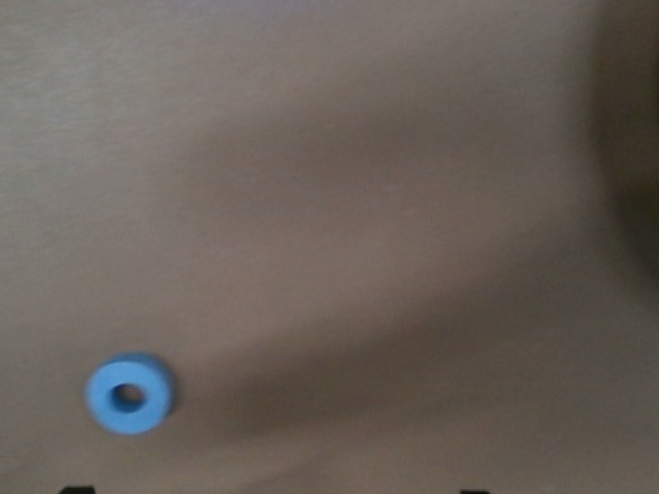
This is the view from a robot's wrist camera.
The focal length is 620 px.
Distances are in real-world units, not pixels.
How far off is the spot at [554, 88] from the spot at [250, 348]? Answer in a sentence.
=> The estimated distance from the spot at [554, 88] to the spot at [250, 348] is 4.8 in.
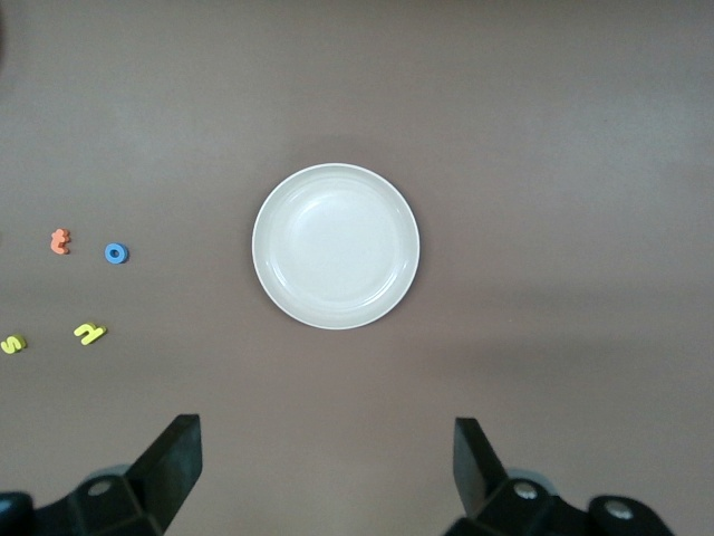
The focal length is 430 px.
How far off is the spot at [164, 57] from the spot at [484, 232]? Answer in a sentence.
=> The estimated distance from the spot at [164, 57] to the spot at [484, 232] is 17.1 in.
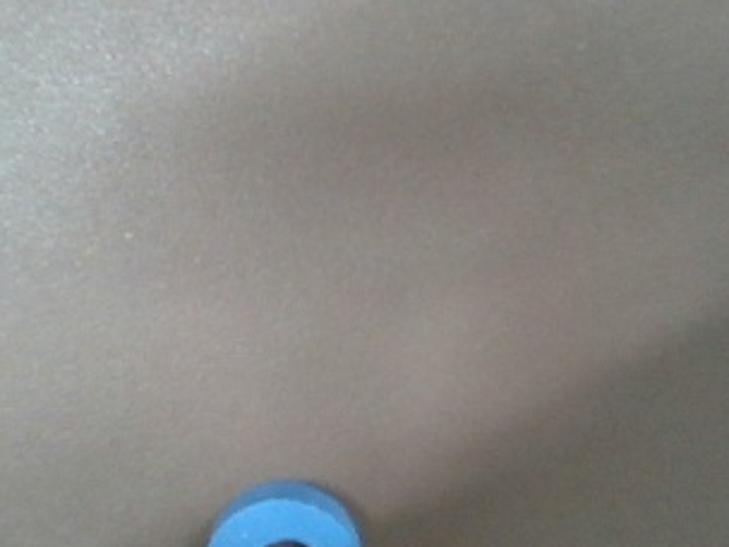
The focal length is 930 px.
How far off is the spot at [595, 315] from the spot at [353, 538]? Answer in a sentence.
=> The estimated distance from the spot at [595, 315] to the spot at [353, 538] is 2.0 in.
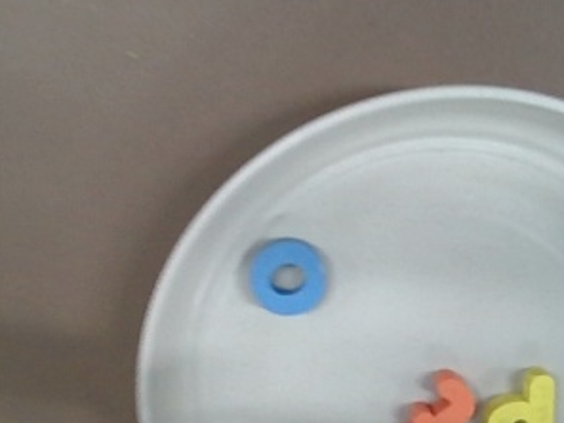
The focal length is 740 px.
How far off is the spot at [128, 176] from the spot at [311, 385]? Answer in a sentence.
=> The estimated distance from the spot at [128, 176] to the spot at [311, 385] is 3.7 in.
